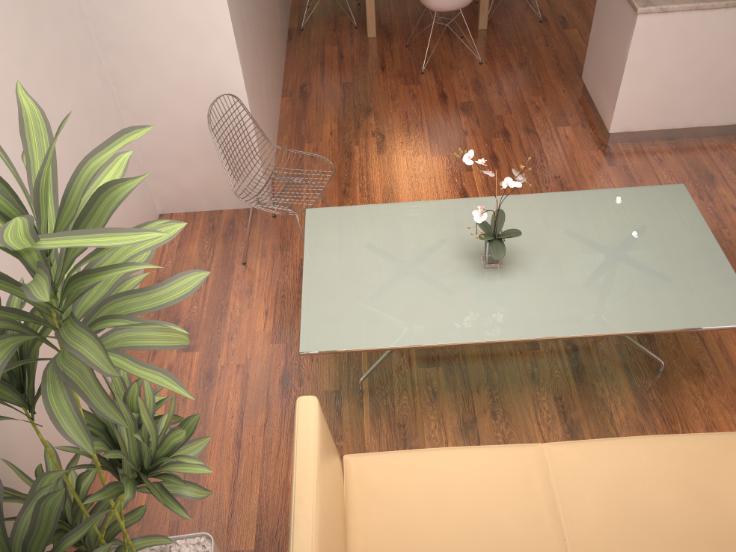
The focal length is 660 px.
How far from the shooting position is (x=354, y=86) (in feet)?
17.5

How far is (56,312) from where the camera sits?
1.46 metres

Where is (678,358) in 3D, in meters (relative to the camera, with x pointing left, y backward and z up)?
(-1.52, -3.22, -0.41)

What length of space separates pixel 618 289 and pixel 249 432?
1768 mm

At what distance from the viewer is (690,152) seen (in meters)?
4.44

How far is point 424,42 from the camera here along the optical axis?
5.79m

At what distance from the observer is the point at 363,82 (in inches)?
211

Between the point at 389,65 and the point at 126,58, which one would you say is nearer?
the point at 126,58

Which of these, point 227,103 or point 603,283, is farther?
point 227,103

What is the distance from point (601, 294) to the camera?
2.79m

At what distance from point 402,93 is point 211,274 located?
89.2 inches

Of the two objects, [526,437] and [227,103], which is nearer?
[526,437]

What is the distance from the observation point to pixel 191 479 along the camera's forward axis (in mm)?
2881

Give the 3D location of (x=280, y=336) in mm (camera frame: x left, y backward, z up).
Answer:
(465, -3475, -319)

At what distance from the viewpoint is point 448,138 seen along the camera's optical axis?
15.5 ft

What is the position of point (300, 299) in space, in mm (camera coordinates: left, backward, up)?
(375, -3662, -132)

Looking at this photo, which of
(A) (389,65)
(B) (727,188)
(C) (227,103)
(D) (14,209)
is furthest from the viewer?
(A) (389,65)

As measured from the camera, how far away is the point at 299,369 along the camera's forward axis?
3.30 metres

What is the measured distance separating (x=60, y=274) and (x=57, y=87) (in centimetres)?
198

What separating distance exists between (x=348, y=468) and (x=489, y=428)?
0.84m

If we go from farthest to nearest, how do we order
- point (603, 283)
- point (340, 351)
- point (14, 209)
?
point (603, 283) → point (340, 351) → point (14, 209)

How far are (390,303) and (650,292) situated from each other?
3.59 feet

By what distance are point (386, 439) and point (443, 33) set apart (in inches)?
161
